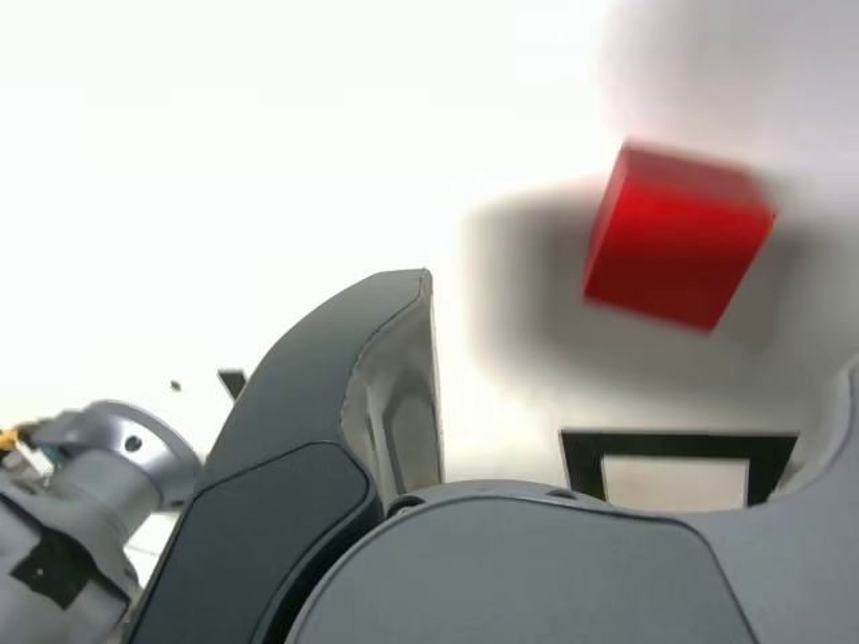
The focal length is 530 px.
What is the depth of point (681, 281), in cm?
15.0
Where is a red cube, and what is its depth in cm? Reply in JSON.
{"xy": [681, 227], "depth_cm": 14.2}
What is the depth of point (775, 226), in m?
0.171
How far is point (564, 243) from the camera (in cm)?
19.7
